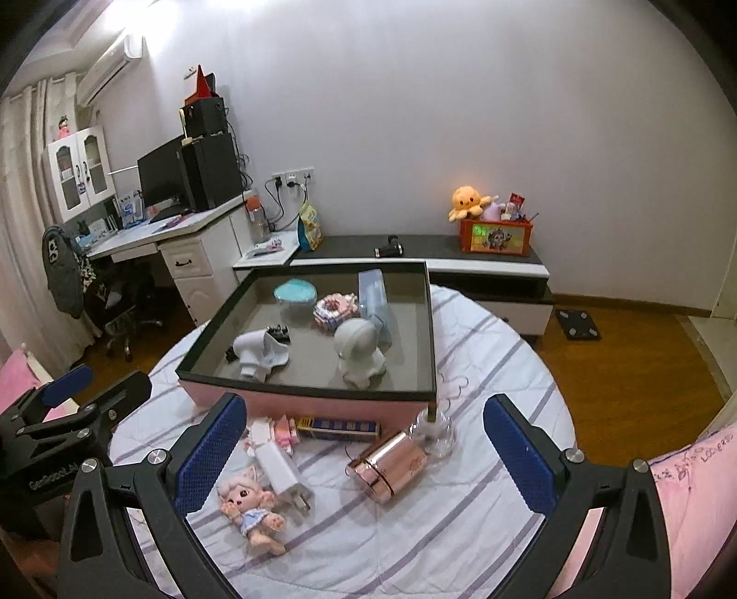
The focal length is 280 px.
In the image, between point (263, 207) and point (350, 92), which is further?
point (263, 207)

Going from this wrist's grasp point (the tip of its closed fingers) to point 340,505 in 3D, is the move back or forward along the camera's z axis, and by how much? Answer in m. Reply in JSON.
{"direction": "forward", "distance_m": 0.073}

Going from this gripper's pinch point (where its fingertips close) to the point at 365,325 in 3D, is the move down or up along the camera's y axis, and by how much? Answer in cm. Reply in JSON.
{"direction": "up", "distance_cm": 2.7}

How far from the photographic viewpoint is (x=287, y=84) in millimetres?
1034

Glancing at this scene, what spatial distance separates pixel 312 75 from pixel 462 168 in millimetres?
874

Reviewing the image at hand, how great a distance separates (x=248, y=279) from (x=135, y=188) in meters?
2.13

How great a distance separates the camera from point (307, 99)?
1.08m

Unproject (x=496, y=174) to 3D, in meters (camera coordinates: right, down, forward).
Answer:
(0.655, -0.695, 1.159)

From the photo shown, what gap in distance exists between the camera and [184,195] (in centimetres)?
133.6

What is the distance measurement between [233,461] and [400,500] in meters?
0.17

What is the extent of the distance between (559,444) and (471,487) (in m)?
0.10

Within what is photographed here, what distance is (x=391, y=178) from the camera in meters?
1.28

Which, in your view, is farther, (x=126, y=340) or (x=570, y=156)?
(x=126, y=340)

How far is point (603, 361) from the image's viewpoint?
3.509 ft

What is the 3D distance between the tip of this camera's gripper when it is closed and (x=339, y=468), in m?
0.15

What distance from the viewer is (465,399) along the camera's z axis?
10.79 inches

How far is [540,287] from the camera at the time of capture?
107.9cm

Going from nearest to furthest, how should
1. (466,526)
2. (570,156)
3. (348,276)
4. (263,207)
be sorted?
1. (466,526)
2. (348,276)
3. (570,156)
4. (263,207)

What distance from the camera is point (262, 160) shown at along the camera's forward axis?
131.6 centimetres

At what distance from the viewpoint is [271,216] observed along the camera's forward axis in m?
1.50

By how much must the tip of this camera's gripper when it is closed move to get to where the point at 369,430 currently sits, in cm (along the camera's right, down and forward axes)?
(0.4, 6.8, 11.5)

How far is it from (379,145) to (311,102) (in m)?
0.41

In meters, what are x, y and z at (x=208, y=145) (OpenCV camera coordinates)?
(-0.747, -0.824, 1.039)

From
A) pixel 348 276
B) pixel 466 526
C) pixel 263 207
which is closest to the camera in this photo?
pixel 466 526

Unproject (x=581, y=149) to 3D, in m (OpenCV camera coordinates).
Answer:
(1.113, -0.849, 0.937)

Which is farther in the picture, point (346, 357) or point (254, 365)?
point (254, 365)

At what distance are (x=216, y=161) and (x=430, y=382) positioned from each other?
1.44 metres
